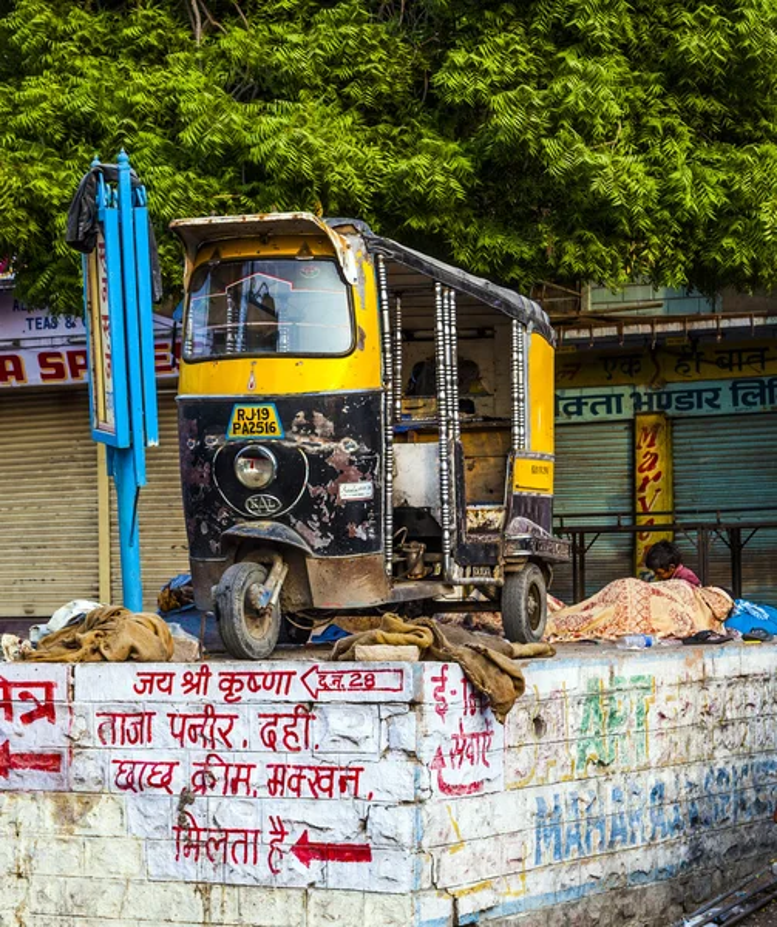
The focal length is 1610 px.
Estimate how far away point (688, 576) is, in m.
13.672
